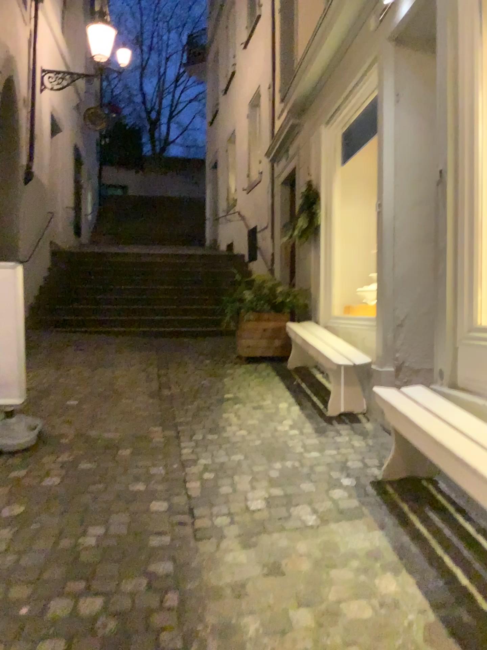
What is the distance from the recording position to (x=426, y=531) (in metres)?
2.33

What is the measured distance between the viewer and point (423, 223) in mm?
3697

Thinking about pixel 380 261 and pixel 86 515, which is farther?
pixel 380 261

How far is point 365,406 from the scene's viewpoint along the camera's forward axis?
395 cm

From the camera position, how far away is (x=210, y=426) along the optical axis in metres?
3.82

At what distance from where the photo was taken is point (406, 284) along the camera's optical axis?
12.3 ft

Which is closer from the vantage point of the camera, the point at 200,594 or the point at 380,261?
the point at 200,594

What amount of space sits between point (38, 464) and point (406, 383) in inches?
95.2

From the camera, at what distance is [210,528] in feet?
8.00

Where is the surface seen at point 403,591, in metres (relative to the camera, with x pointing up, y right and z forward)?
(-0.98, 0.58, 1.93)

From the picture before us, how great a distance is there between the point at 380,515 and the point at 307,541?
0.41 m

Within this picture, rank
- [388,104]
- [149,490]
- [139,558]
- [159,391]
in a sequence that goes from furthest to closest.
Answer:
[159,391] → [388,104] → [149,490] → [139,558]

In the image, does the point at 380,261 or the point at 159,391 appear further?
the point at 159,391

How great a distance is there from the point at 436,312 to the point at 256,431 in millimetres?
1450

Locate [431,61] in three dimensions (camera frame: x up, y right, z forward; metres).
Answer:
(1.74, 1.28, 3.66)

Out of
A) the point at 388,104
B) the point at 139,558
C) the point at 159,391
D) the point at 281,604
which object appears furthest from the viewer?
the point at 159,391

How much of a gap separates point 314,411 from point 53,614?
258 cm

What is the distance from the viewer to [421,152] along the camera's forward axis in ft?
12.3

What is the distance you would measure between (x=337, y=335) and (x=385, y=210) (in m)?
1.31

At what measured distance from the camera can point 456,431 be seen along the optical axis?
214cm

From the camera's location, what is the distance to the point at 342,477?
9.51ft

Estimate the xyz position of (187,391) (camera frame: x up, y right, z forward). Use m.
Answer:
(-0.64, -0.48, 4.72)

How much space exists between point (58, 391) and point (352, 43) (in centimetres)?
373
